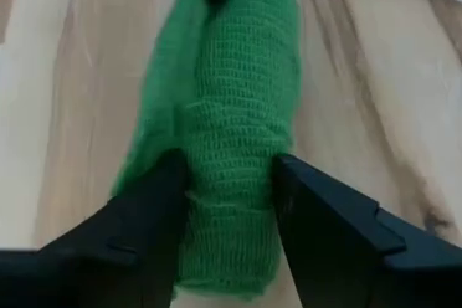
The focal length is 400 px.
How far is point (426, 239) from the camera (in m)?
0.061
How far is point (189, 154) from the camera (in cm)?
10.2
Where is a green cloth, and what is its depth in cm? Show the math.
Location: (221, 82)
Opposite edges: (140, 110), (290, 127)
Size in pixels = sqrt((290 - 140)^2 + (127 - 110)^2) = 151 px
Real size ≈ 4.1 cm
Depth = focal length * real size / size in pixels = 400 * 4.1 / 151 = 10.9 cm
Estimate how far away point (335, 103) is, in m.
0.130
